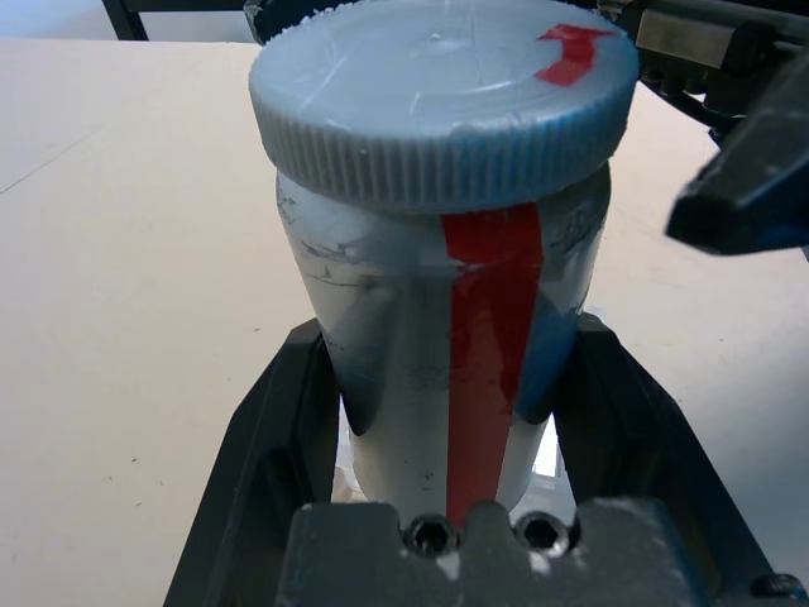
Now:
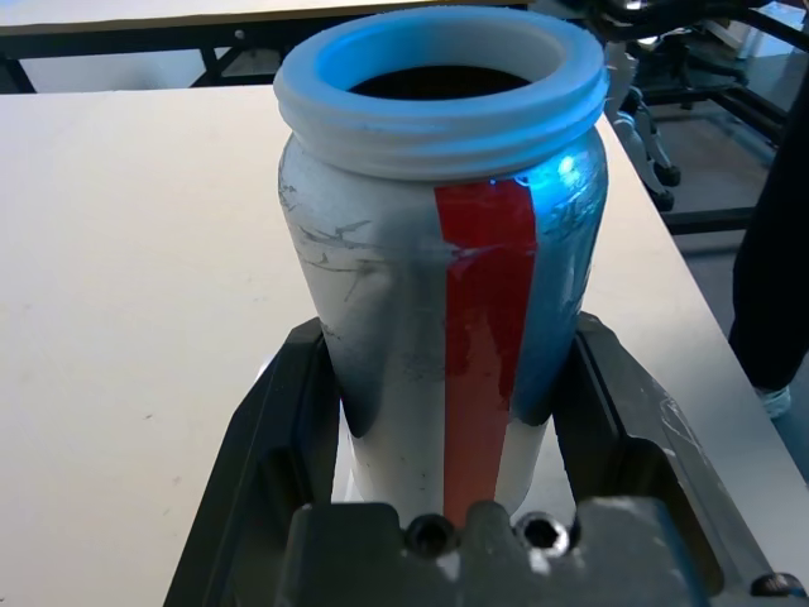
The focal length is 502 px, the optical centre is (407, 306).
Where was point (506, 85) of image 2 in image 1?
moved
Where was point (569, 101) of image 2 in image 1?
moved
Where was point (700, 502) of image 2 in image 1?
on the gripper
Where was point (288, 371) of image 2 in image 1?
on the gripper
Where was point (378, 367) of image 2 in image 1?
on the gripper
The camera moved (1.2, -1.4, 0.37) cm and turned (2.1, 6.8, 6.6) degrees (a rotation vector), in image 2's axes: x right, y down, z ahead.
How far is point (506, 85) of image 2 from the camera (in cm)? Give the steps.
In image 1: it moved, so can't triangulate
Depth by eye ≈ 8.2 cm
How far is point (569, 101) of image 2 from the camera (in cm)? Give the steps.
In image 1: it moved, so can't triangulate
Depth by eye ≈ 6.0 cm
